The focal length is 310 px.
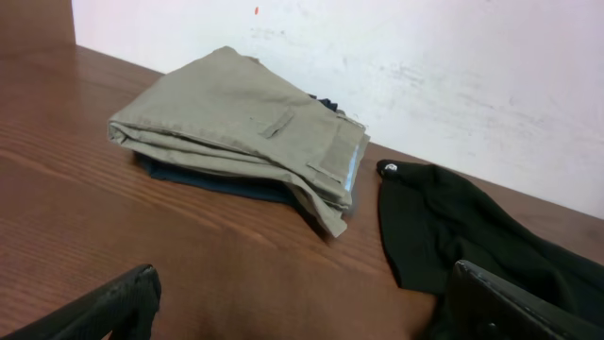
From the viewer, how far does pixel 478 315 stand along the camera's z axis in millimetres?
81

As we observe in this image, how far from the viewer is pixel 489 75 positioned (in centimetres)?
51.6

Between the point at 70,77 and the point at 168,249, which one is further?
the point at 70,77

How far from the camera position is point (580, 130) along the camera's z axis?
21.34 inches

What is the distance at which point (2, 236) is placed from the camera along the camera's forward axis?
0.803ft

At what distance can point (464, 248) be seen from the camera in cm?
37.1

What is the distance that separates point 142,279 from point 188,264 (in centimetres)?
20.1

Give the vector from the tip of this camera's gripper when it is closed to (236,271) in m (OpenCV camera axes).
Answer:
(-0.061, 0.058, 0.184)

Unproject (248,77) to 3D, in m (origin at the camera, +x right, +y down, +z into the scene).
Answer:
(-0.084, -0.141, 0.464)

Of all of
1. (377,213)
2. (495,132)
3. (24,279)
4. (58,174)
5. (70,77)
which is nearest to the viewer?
(24,279)

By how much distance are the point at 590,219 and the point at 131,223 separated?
0.798 m

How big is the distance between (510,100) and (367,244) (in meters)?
0.394

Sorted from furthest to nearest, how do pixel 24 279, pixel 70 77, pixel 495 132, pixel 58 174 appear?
pixel 495 132 → pixel 70 77 → pixel 58 174 → pixel 24 279

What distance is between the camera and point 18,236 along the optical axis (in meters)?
0.248

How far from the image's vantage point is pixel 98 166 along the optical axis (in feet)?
1.115

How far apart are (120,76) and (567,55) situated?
75.4cm

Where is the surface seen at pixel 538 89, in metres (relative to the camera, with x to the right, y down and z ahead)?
(0.399, -0.139, 0.516)

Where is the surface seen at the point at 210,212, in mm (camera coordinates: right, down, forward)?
(-101, 45, 332)

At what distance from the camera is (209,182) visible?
0.365 meters

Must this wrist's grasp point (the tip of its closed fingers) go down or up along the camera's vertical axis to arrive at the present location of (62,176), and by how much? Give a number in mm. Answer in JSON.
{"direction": "up", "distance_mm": 28}

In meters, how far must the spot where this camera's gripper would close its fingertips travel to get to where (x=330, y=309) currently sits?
0.204

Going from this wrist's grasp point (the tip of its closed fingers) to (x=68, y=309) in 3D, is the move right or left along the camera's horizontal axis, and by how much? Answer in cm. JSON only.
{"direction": "left", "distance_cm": 4.9}

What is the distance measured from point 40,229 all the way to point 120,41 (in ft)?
1.499

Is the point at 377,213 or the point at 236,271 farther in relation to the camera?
the point at 377,213

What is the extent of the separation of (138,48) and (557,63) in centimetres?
73.9

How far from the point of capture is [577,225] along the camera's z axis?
1.854 feet

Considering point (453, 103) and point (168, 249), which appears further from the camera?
point (453, 103)
